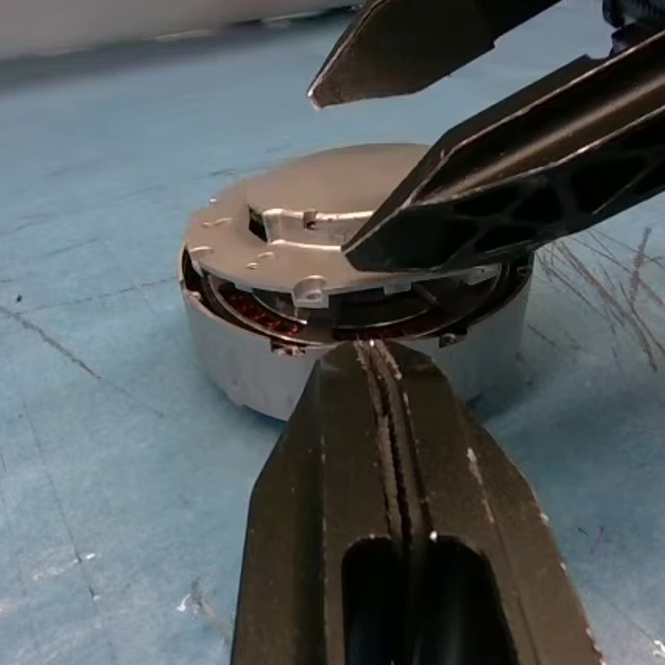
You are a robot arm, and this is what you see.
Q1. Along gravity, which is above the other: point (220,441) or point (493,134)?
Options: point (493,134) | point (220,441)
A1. point (493,134)

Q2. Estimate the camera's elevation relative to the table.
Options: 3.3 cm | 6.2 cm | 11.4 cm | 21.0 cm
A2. 11.4 cm

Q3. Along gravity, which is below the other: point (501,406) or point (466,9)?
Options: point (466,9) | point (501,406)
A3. point (501,406)

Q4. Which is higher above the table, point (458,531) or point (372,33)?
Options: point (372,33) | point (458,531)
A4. point (372,33)

